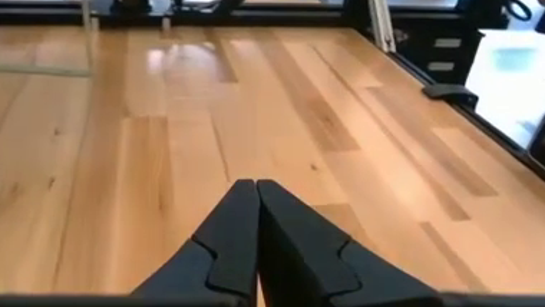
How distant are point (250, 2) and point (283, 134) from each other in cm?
40.5

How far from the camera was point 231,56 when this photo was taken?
0.62 meters

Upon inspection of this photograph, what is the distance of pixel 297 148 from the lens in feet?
1.44

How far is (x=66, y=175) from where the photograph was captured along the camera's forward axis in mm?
361

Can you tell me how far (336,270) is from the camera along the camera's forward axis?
0.07m

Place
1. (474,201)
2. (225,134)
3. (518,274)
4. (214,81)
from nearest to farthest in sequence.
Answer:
(518,274)
(474,201)
(225,134)
(214,81)

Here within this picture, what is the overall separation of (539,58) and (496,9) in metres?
2.79

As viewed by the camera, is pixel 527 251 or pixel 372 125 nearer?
pixel 527 251

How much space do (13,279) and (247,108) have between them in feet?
0.95

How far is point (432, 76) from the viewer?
33.24 inches

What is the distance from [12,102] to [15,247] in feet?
0.72

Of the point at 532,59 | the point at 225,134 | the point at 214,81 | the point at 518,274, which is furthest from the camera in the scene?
the point at 532,59

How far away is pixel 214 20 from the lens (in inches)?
28.44

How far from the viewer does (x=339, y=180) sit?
0.40m

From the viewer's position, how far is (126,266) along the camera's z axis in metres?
0.29

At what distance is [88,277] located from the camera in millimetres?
280

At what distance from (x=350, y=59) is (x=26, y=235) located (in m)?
0.48

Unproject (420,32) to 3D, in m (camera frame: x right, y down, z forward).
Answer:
(0.248, -0.206, 0.806)

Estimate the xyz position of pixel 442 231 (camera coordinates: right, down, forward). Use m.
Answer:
(0.122, 0.056, 0.359)

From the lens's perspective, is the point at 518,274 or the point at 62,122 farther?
the point at 62,122

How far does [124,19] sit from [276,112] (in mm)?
331

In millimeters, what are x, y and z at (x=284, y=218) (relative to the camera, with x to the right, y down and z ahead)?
(2, 12, 85)

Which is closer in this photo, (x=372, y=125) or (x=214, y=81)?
(x=372, y=125)
